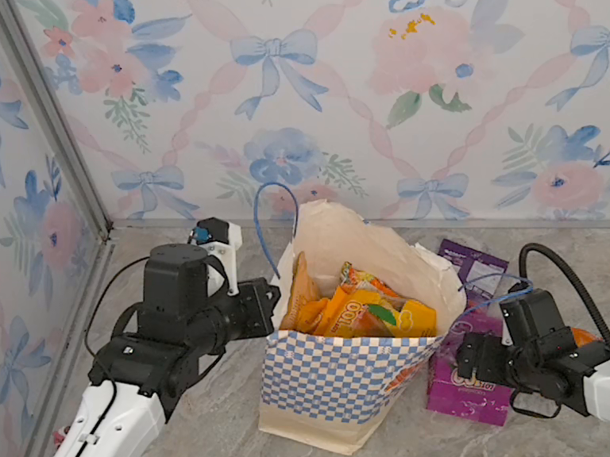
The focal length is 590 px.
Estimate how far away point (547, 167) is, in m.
1.17
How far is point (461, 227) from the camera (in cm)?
123.5
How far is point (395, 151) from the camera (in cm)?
114.2
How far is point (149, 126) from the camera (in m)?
1.09
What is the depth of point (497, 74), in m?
1.02
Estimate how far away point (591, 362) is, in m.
0.65
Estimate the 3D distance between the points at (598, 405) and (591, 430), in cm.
35.8
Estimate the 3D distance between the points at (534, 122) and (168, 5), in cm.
66.0
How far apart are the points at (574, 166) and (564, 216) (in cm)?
14.0
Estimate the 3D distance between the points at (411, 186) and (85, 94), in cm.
62.2
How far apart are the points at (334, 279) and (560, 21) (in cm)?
55.2
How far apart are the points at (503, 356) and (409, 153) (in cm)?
49.1
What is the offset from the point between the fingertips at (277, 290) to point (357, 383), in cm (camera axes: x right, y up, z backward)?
10.6, -12.4, -0.2
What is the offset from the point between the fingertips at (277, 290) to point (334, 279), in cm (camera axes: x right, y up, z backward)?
7.0, 1.7, -23.1
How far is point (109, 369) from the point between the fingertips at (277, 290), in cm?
28.8
